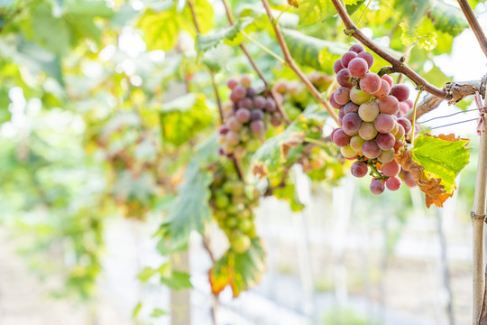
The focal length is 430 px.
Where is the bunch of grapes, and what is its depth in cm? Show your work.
Position in the image: (370, 118)
Edge pixels: (355, 44), (382, 190)
Span in pixels = √((382 - 355)² + (190 - 44)²) = 148 px
True span ≈ 18.5 cm
Distance from the camera = focal length · true span / span in pixels = 430 · 18.5 / 148 = 53.8 cm
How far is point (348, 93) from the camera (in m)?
0.549
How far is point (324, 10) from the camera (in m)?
0.596
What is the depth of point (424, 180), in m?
0.552
